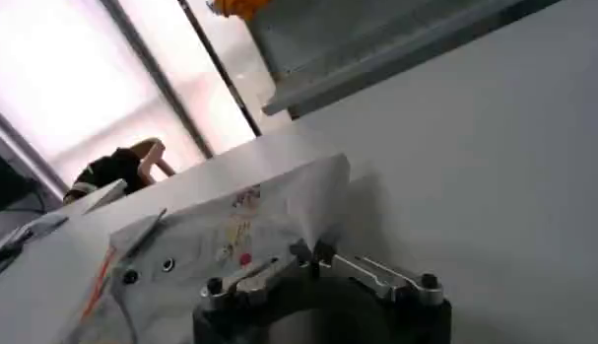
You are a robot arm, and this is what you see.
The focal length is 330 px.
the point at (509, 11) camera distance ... 115.9 cm
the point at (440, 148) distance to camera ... 29.5 cm
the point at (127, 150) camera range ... 191.9 cm
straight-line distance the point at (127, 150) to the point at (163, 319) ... 188.4 cm
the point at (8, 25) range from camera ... 185.2 cm
